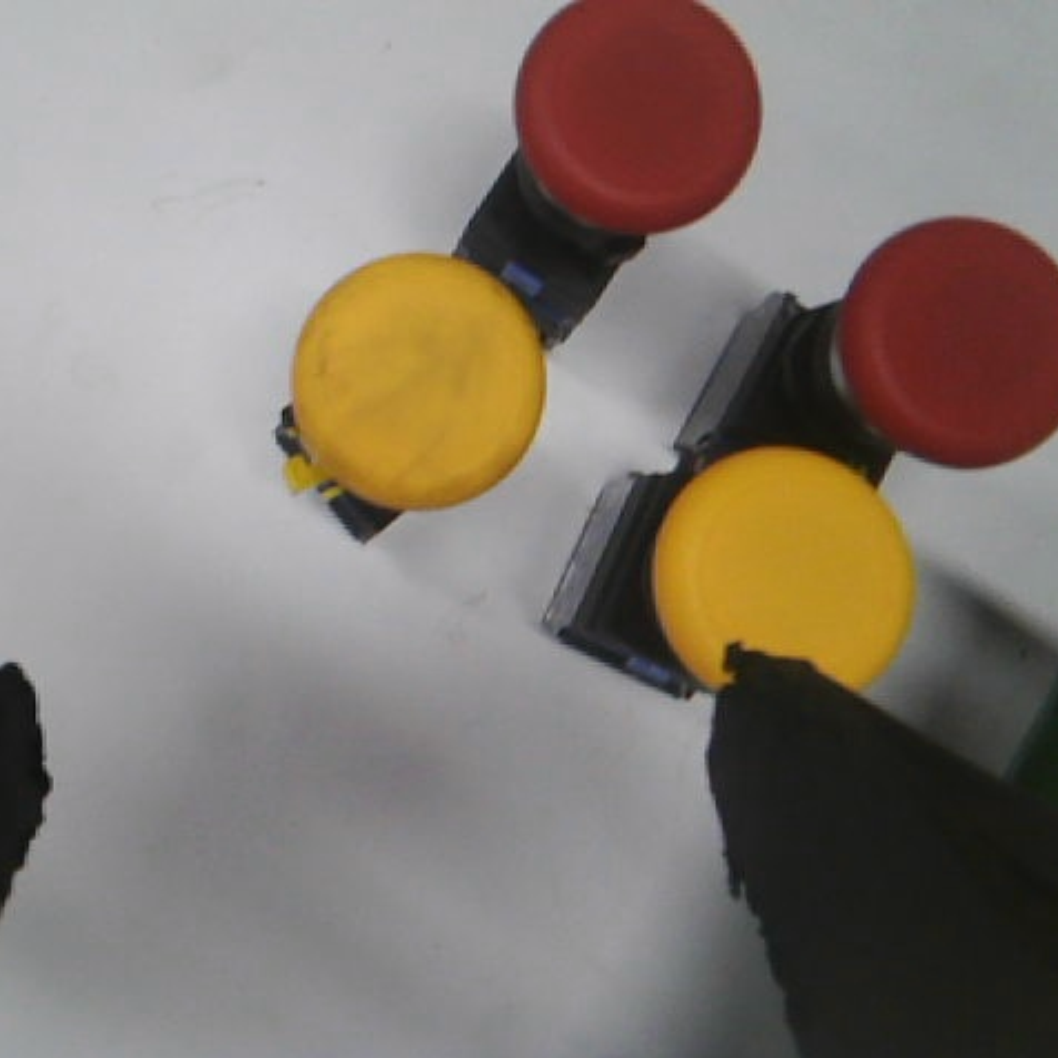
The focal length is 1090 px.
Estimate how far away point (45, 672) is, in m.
0.224
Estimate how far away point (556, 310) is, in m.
0.216
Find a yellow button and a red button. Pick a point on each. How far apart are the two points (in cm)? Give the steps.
Yellow button: pixel (421, 365), depth ≈ 16.1 cm
Red button: pixel (636, 90), depth ≈ 16.8 cm
Offset in the image plane ≈ 5.4 cm
Depth offset = 16.8 − 16.1 = 0.7 cm
Straight-line distance = √(offset in the image plane² + depth offset²) = √(5.4² + 0.7²) = 5.4 cm
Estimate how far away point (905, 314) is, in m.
0.167
